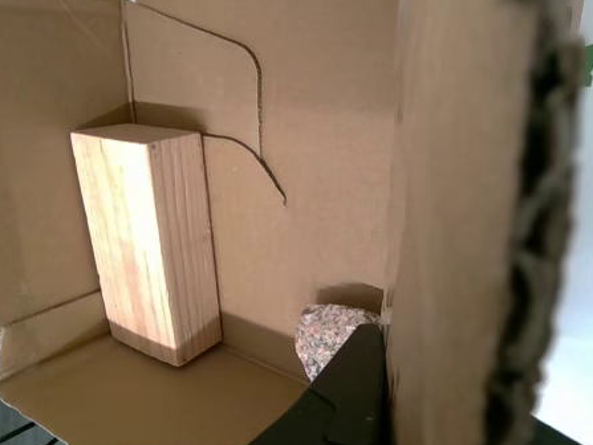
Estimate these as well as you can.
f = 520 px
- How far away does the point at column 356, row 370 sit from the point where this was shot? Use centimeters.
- 8.0 centimeters
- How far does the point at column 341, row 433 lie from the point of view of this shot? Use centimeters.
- 6.0 centimeters
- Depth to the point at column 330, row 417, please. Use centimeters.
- 6.4 centimeters
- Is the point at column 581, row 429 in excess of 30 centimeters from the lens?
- no
